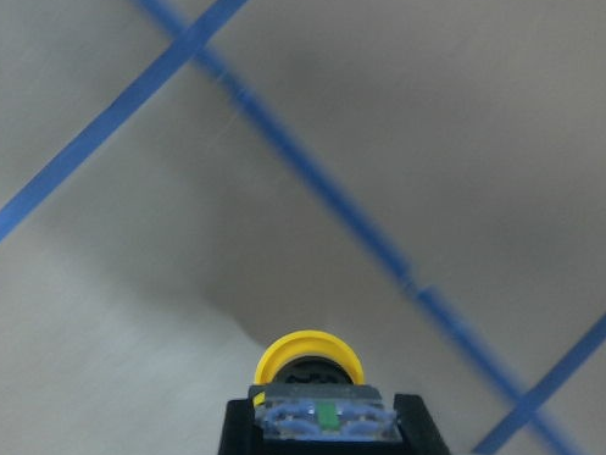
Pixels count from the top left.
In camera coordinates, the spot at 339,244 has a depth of 26.0 cm.
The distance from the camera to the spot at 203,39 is 25.0 cm.
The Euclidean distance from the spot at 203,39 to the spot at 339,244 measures 11.0 cm.
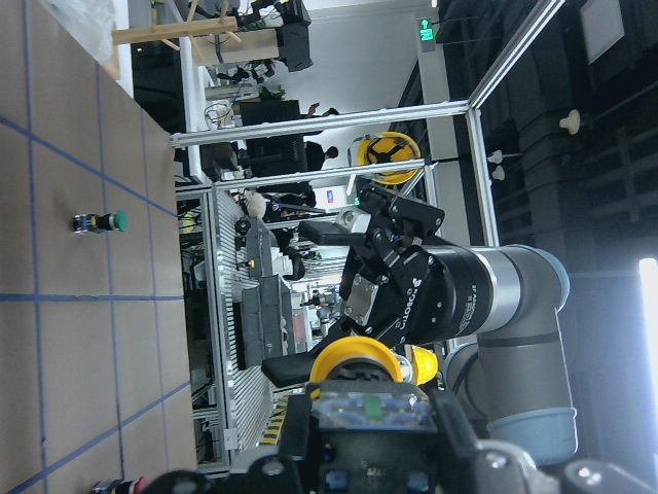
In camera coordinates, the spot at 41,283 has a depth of 69.9 cm.
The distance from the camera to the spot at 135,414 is 97.1 cm.
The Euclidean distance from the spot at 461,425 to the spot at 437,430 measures 0.7 cm.
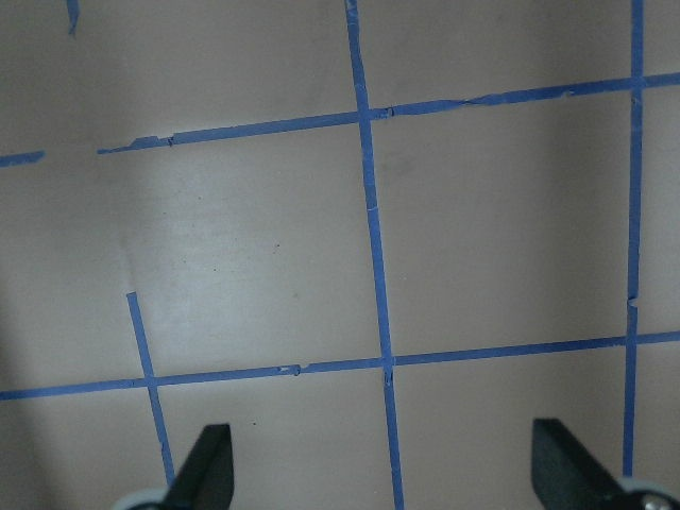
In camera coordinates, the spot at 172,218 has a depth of 47.3 cm.
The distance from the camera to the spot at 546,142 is 44.3 cm.
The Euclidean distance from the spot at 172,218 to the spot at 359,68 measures 22.3 cm.
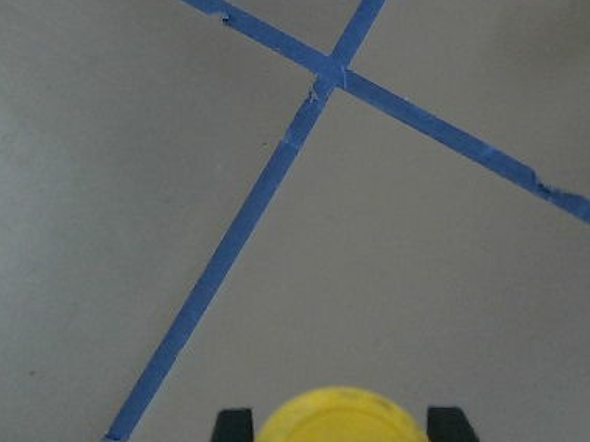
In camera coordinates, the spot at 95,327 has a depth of 33.8 cm.
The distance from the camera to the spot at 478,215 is 33.4 cm.
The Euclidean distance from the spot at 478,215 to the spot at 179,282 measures 14.2 cm.
